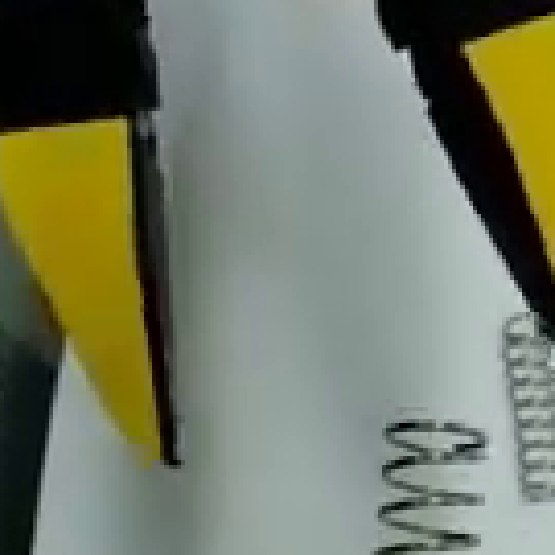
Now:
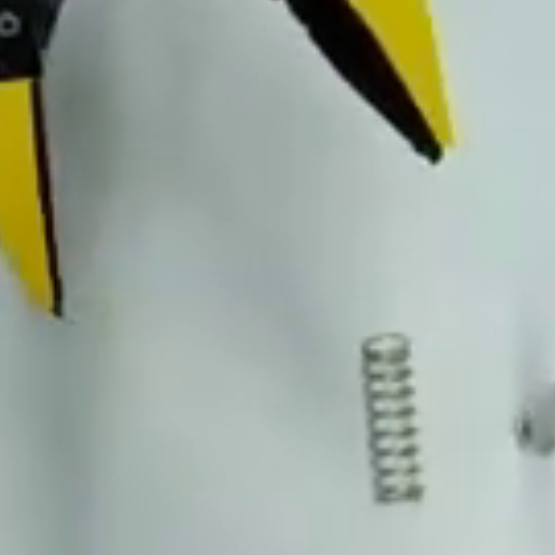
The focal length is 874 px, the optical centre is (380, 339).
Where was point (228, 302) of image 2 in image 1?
[350, 283]
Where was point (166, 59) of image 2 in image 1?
[272, 30]
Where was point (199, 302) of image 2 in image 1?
[318, 283]
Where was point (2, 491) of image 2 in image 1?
[98, 491]
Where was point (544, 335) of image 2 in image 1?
out of view
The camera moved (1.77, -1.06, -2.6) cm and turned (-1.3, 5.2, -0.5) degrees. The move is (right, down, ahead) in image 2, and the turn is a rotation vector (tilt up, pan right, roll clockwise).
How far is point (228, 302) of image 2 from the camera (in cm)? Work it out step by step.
In image 1: (350, 283)
Lens distortion: small
With the camera's turn undone = (350, 283) rotated by (1.3, -5.2, 0.5) degrees = (271, 262)
Parallax in x = 271 - 228 = 43 px
Pixels from centre = 271 - 380 = -109 px
Depth = (focal length * move right - pixels from centre * move ahead) / parallax = (874 * 1.77 - (-109) * (-2.6)) / 43 = (1546.98 - 283.4) / 43 = 1263.58 / 43 = 29.4 cm
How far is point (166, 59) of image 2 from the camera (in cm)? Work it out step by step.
In image 1: (272, 30)
Lens distortion: too large to triangulate
Estimated depth: about 32.4 cm
